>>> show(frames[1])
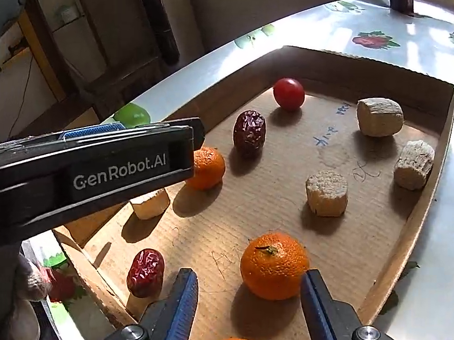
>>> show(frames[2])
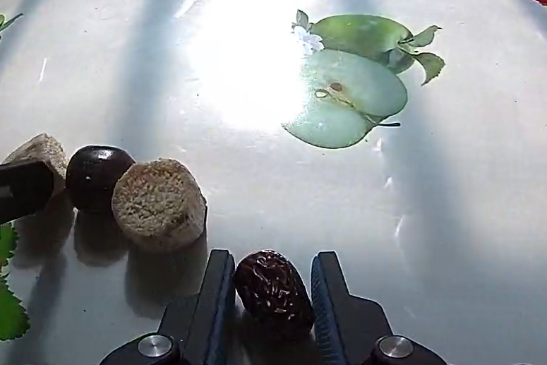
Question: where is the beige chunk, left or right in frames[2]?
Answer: Left

